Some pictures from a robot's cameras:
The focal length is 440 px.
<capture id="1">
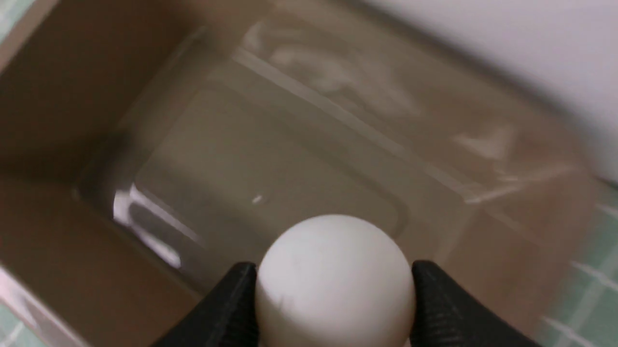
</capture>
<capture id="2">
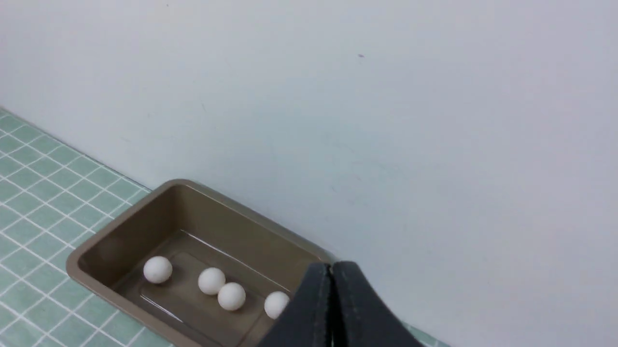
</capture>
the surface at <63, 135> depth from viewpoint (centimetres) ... 84
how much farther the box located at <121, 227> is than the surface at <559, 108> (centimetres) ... 21
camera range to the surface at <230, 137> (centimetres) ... 63
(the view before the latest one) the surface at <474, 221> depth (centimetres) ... 27
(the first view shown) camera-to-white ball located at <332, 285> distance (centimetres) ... 10
